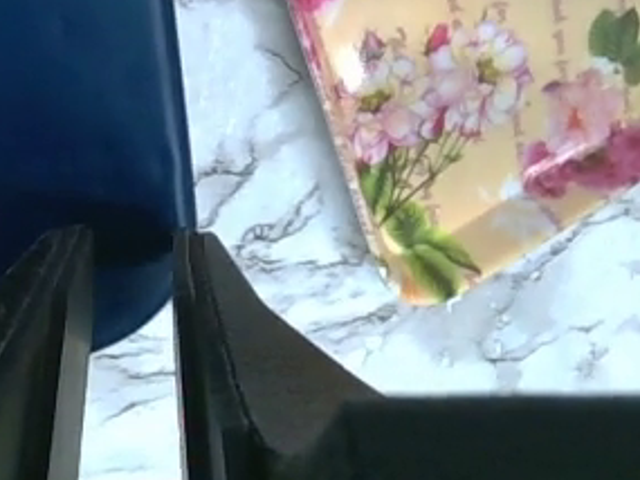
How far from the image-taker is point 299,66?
24.0 cm

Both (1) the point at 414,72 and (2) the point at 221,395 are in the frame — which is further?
(1) the point at 414,72

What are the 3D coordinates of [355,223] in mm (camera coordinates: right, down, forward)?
(10, -6, 277)

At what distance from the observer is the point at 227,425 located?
0.245ft

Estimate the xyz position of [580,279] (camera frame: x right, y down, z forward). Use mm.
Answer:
(94, 13, 345)

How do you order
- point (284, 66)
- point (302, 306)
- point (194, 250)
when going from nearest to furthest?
point (194, 250)
point (284, 66)
point (302, 306)

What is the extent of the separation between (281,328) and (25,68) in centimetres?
6.3

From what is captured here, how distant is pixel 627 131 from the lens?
312 millimetres

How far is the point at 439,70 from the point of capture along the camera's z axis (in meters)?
0.260

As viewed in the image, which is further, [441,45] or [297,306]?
[297,306]

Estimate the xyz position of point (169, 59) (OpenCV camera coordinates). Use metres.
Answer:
(-0.025, -0.030, 0.142)

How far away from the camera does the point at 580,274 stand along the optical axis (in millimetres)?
343

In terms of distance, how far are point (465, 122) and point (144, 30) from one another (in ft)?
0.508

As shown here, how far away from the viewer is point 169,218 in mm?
153

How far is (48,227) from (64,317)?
0.026 metres

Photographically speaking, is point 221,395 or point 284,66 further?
point 284,66

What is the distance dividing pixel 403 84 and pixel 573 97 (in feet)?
0.221

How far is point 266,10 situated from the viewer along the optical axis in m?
0.226

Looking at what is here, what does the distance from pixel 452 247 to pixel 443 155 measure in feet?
0.106

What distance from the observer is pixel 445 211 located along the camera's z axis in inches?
11.40

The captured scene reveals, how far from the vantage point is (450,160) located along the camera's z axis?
279mm

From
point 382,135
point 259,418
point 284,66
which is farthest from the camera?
point 382,135
